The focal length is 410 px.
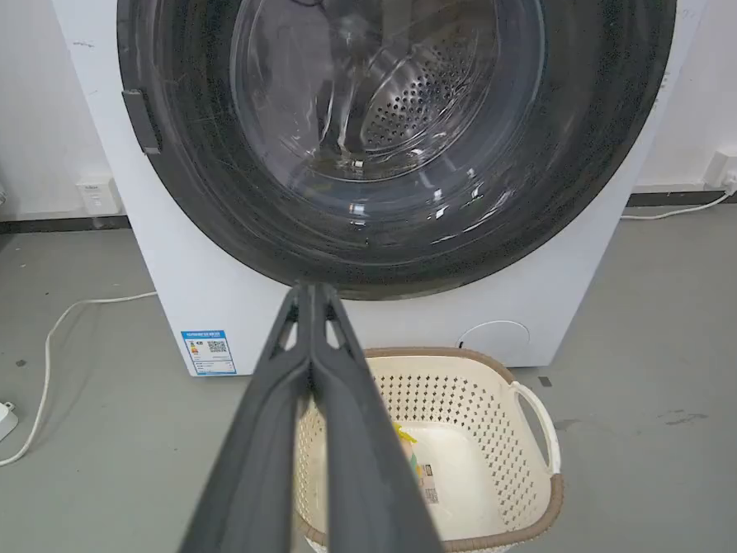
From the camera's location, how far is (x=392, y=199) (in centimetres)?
50.3

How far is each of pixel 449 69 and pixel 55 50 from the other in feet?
2.898

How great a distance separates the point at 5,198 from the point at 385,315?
113.0cm

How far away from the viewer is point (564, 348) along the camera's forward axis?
77.5 centimetres

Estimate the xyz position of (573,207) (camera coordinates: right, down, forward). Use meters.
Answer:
(0.213, -0.073, 0.448)

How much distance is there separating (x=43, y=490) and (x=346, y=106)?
2.253ft

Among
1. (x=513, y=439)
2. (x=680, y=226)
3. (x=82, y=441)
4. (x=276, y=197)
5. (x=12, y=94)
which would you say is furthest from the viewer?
(x=680, y=226)

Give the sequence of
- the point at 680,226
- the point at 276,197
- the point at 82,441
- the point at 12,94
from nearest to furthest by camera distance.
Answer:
the point at 276,197
the point at 82,441
the point at 12,94
the point at 680,226

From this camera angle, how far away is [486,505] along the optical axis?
54.0 cm

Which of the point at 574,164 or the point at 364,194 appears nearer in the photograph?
the point at 574,164

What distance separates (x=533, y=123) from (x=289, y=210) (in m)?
0.274

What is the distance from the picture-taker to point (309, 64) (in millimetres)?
416

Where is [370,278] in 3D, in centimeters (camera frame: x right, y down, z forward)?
(-0.1, 0.3, 49.4)

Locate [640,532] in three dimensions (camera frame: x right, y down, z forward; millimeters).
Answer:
(346, 327, 537)

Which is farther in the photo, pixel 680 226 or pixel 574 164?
pixel 680 226

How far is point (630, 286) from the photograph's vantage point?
2.996 feet

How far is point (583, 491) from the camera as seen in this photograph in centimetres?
57.7

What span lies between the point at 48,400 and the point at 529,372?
2.786 feet

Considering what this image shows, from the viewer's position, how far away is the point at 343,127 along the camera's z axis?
1.525 ft

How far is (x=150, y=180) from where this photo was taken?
0.428m

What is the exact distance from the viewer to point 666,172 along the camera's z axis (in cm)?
110.8

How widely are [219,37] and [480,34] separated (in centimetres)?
26.1

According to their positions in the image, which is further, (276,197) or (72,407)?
(72,407)
